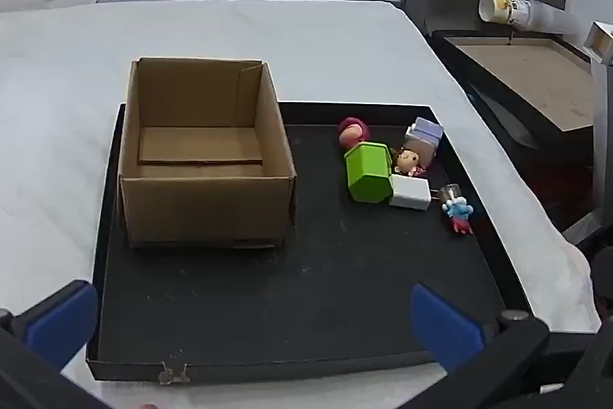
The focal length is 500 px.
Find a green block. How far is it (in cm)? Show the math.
Location: (368, 164)
Endpoints: (366, 142), (372, 202)
Apparent span = sqrt((372 - 366)**2 + (202 - 142)**2) = 60 px
Physical span ~ 6.4 cm
Depth = focal length * physical span / apparent span = 500 * 6.4 / 60 = 53.3 cm
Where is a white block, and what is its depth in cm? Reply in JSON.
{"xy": [409, 192], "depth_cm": 52.6}
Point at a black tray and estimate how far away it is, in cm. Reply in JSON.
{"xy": [320, 304], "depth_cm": 43.6}
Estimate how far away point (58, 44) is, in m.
0.744
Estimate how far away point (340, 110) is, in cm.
61.6
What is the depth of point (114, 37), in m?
0.763
